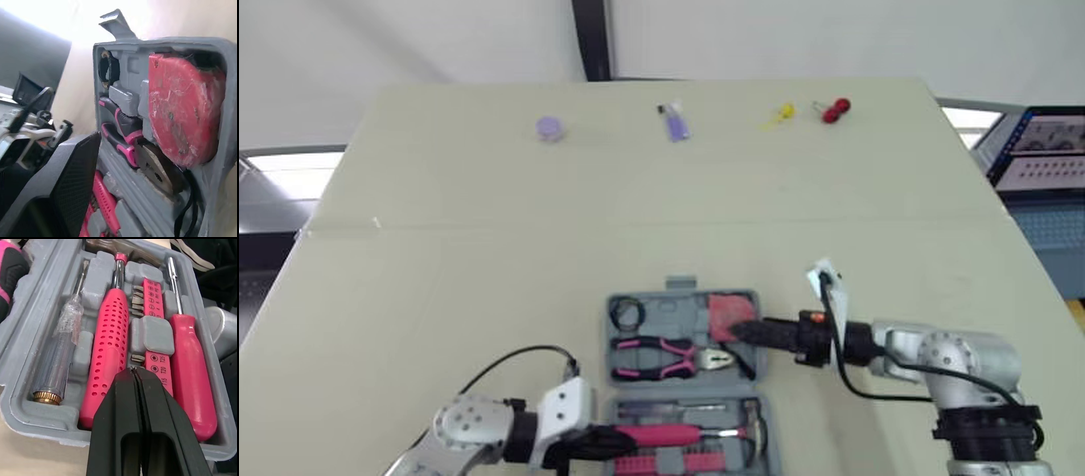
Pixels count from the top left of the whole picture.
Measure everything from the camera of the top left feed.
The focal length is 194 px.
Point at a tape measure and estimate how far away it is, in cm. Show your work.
Pixel: (186, 113)
Opposite edges: (186, 58), (186, 168)
Span in the image = 168 − 58 = 110 px
Real span ≈ 5.2 cm
Depth = focal length × real span / span in the image = 194 × 5.2 / 110 = 9.2 cm
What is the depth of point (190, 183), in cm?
11.9
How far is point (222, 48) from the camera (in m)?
0.072
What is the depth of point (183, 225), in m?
0.120
